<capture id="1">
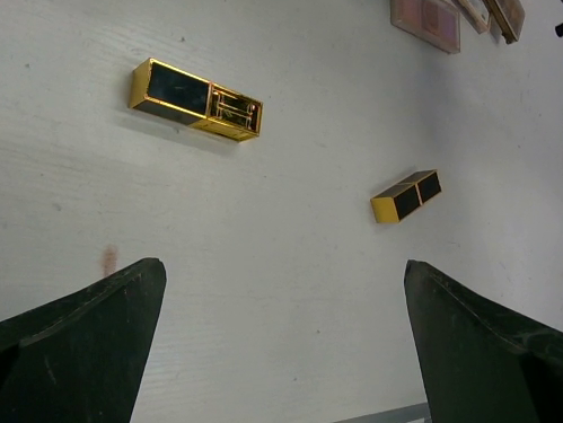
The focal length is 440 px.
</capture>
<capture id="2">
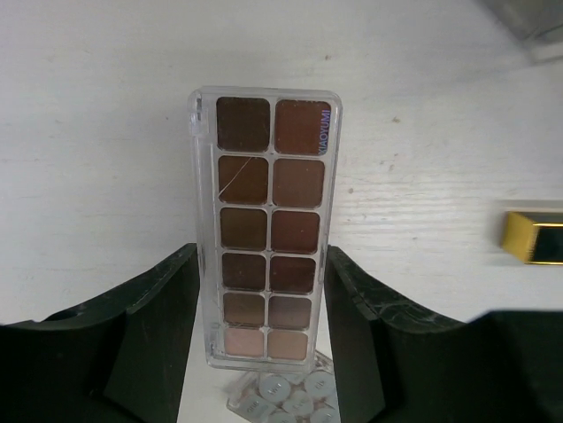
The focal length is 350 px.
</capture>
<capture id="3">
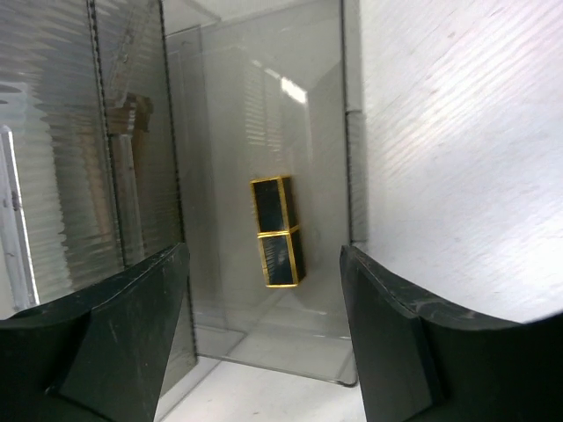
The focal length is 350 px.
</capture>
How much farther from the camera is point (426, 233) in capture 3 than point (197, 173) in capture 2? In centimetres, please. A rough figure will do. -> 9 cm
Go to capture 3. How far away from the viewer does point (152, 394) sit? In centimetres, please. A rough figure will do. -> 11 cm
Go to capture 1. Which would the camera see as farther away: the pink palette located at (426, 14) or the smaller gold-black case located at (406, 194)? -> the pink palette
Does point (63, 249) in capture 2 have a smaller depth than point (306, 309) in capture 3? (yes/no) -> yes
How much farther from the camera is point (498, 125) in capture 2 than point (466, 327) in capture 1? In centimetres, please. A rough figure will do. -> 9 cm
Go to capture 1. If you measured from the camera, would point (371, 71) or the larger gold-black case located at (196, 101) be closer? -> the larger gold-black case located at (196, 101)
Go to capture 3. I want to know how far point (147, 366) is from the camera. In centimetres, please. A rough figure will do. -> 11 cm
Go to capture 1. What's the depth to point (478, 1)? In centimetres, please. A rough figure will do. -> 48 cm
